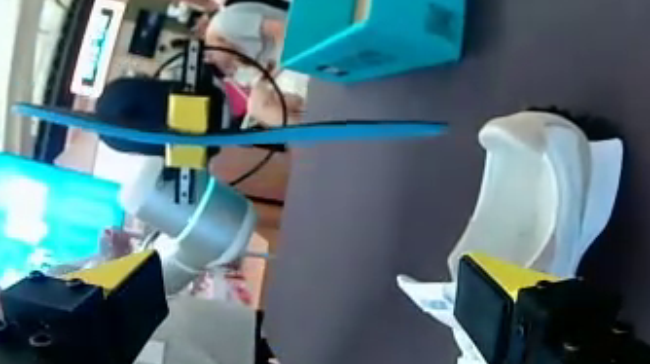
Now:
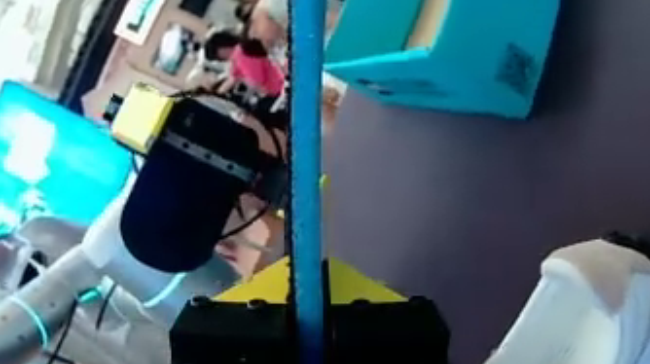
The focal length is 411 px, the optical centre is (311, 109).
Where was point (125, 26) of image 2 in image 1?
[80, 82]
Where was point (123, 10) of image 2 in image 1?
[75, 67]
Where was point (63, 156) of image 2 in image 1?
[58, 212]
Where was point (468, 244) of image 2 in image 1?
[438, 172]
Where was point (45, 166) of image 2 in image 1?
[44, 225]
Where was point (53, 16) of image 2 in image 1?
[7, 88]
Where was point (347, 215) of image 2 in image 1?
[334, 188]
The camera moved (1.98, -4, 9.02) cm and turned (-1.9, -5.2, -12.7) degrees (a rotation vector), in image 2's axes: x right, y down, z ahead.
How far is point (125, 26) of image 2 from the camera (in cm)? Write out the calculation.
Same point in image 1: (80, 82)
Lens distortion: too large to triangulate
Depth by eye: about 636.5 cm
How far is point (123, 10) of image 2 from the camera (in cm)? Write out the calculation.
Same point in image 1: (75, 67)
Lens distortion: too large to triangulate
Depth by eye: about 636.7 cm
